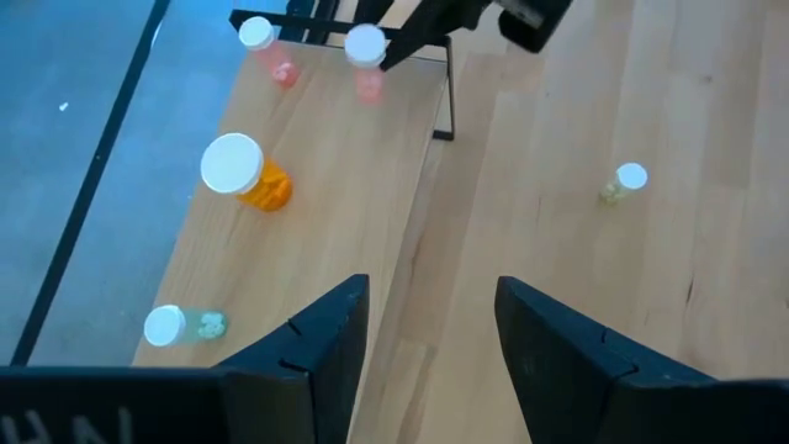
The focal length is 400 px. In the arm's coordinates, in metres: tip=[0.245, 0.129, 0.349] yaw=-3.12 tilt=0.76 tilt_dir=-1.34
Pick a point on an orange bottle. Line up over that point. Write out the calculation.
Orange bottle: pixel (247, 173)
Going straight down, the gripper lands at: (472, 365)
Offset right in the image: about -0.142 m
Offset up in the image: about 0.119 m
Image right, in the arm's axes = (cos(yaw), sin(yaw)) = (cos(-3.12), sin(-3.12)) = (-1.000, -0.022)
Image up, in the arm's axes = (-sin(yaw), cos(yaw)) = (0.022, -1.000)
Move = offset right * image right + offset up * image up = -0.142 * (-1.000, -0.022) + 0.119 * (0.022, -1.000) = (0.145, -0.116) m
Target = tip + move = (0.245, 0.129) + (0.145, -0.116) = (0.390, 0.013) m
Distance to move = sqrt(0.145^2 + (-0.116)^2) = 0.186 m
Lined up before the move (within 0.02 m)? 0.186 >= 0.02, so no
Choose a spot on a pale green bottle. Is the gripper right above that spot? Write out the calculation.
Pale green bottle: pixel (185, 324)
Going straight down, the gripper lands at: (472, 365)
Offset right in the image: about -0.191 m
Offset up in the image: about 0.018 m
Image right, in the arm's axes = (cos(yaw), sin(yaw)) = (cos(-3.12), sin(-3.12)) = (-1.000, -0.022)
Image up, in the arm's axes = (-sin(yaw), cos(yaw)) = (0.022, -1.000)
Move = offset right * image right + offset up * image up = -0.191 * (-1.000, -0.022) + 0.018 * (0.022, -1.000) = (0.191, -0.014) m
Target = tip + move = (0.245, 0.129) + (0.191, -0.014) = (0.436, 0.115) m
Distance to move = sqrt(0.191^2 + (-0.014)^2) = 0.192 m
Lined up (within 0.02 m)? 0.192 >= 0.02, so no
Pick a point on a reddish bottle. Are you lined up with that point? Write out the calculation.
Reddish bottle: pixel (265, 51)
Going straight down, the gripper lands at: (472, 365)
Offset right in the image: about -0.144 m
Offset up in the image: about 0.235 m
Image right, in the arm's axes = (cos(yaw), sin(yaw)) = (cos(-3.12), sin(-3.12)) = (-1.000, -0.022)
Image up, in the arm's axes = (-sin(yaw), cos(yaw)) = (0.022, -1.000)
Move = offset right * image right + offset up * image up = -0.144 * (-1.000, -0.022) + 0.235 * (0.022, -1.000) = (0.149, -0.232) m
Target = tip + move = (0.245, 0.129) + (0.149, -0.232) = (0.394, -0.103) m
Distance to move = sqrt(0.149^2 + (-0.232)^2) = 0.276 m
Lined up (within 0.02 m)? 0.276 >= 0.02, so no
